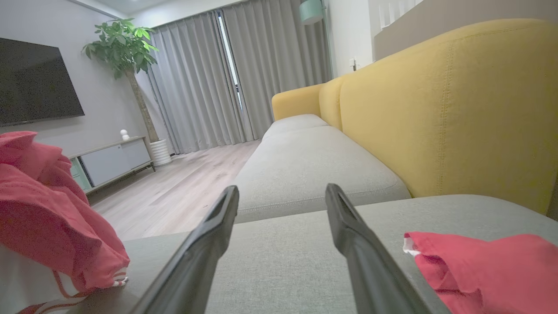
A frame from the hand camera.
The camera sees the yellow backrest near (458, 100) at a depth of 43.5 centimeters.
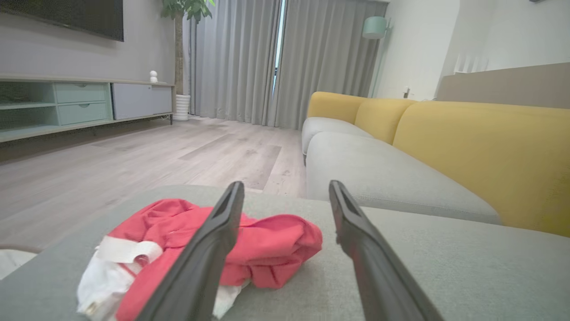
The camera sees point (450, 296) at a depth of 25.2 centimeters.
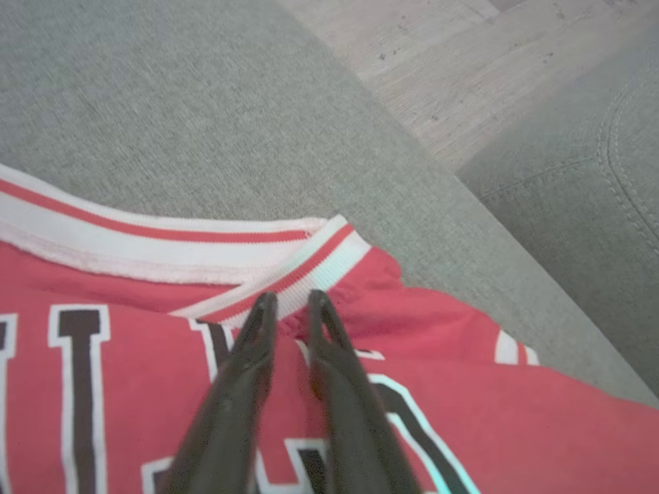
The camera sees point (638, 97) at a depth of 27.6 centimeters.
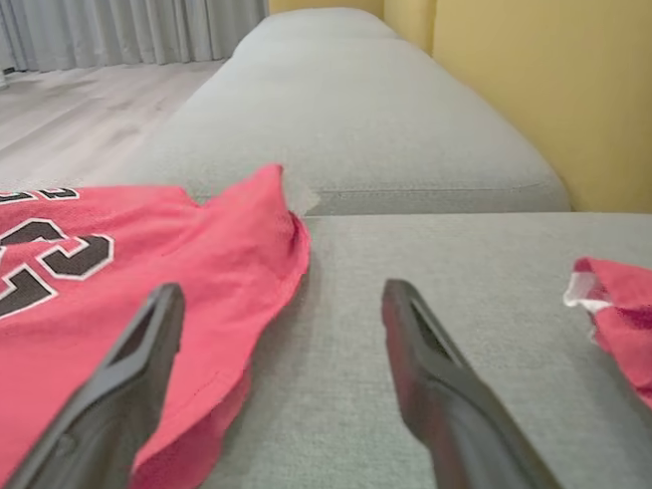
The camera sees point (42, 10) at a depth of 319.7 centimeters.
